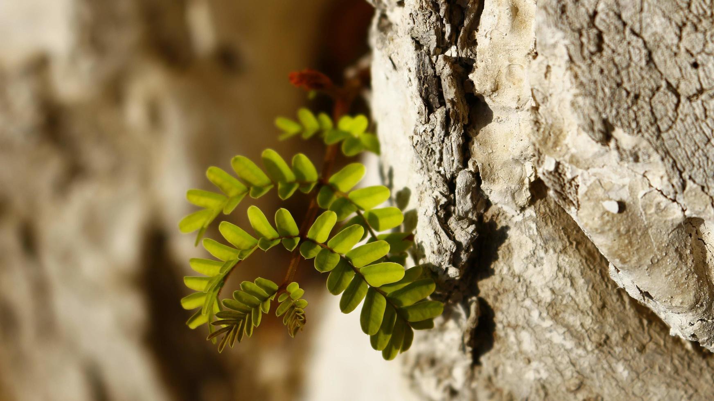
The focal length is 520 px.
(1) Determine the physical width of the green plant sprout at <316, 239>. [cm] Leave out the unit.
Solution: 5.4
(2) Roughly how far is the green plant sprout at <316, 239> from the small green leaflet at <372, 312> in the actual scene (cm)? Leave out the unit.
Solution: 1.9
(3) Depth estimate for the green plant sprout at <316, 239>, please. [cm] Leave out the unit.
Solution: 11.0
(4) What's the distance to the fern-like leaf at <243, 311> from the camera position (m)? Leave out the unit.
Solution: 0.104
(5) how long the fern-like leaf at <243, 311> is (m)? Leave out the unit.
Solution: 0.017
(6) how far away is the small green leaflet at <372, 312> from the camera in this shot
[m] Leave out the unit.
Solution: 0.106
